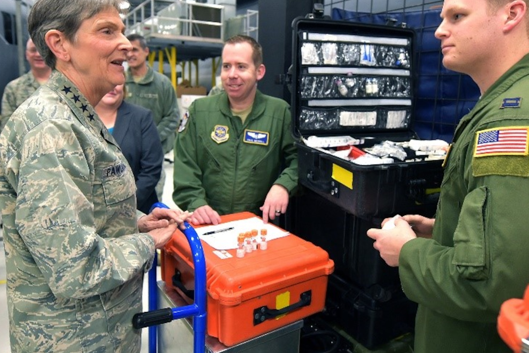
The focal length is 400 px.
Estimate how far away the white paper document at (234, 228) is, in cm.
154.6
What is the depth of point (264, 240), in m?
1.393
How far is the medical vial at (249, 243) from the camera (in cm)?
138.3
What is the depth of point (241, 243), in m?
1.365
